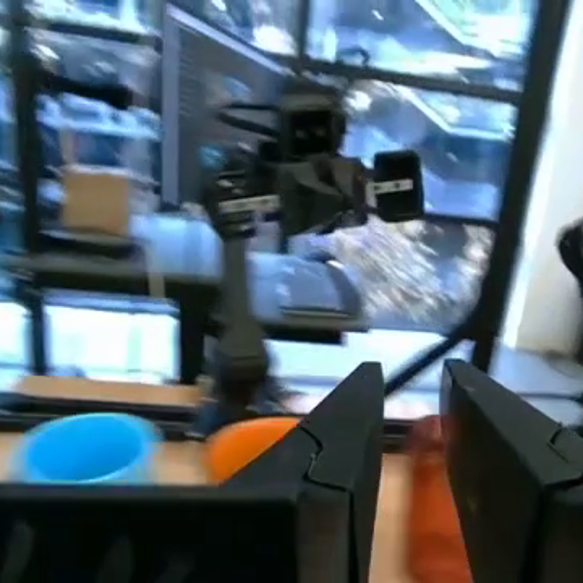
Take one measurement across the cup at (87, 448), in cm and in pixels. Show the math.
True size ~ 9.0 cm
Edge pixels: (20, 448), (154, 448)
Apparent size = 154 - 20 = 134 px
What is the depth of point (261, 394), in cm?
81.6
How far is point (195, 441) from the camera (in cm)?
77.8
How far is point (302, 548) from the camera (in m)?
0.04
